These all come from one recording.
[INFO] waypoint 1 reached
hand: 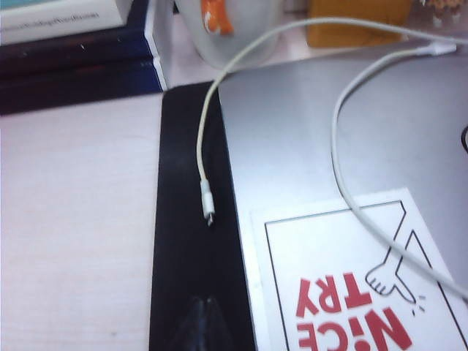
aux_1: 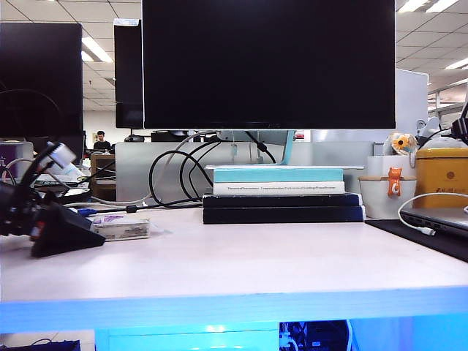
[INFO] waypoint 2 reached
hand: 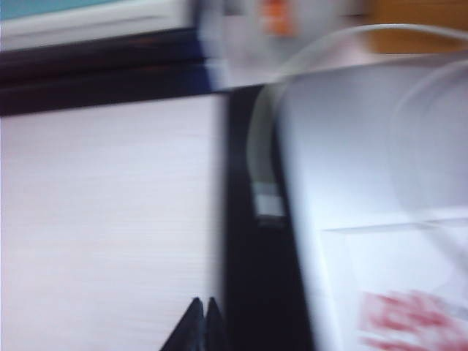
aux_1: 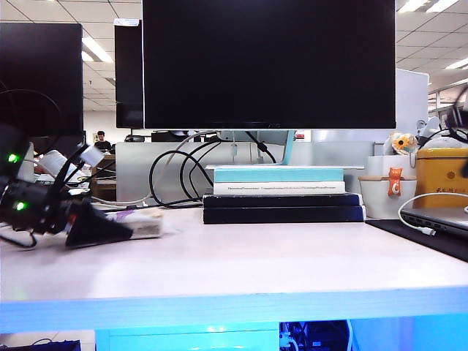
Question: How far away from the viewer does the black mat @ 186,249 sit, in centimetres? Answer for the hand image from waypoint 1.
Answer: 20.7 centimetres

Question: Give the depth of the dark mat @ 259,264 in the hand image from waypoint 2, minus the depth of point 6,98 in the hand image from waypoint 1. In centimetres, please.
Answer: -9.5 centimetres

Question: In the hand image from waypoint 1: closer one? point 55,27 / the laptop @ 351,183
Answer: the laptop @ 351,183

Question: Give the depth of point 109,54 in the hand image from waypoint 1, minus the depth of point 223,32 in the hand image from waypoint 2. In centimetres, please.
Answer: -5.4 centimetres

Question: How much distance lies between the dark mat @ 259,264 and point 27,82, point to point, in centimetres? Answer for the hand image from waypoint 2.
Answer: 27.8 centimetres

